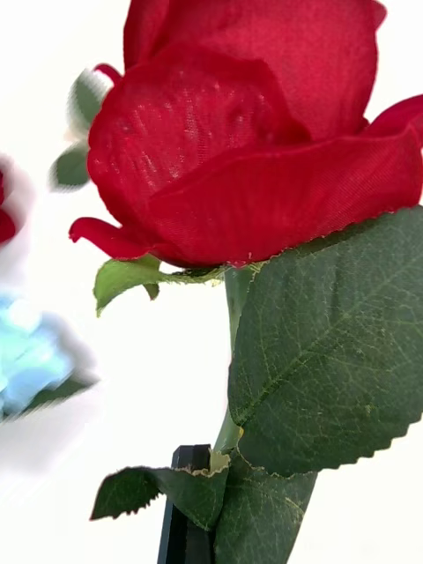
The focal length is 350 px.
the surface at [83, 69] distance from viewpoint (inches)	11
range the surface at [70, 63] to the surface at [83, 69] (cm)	1
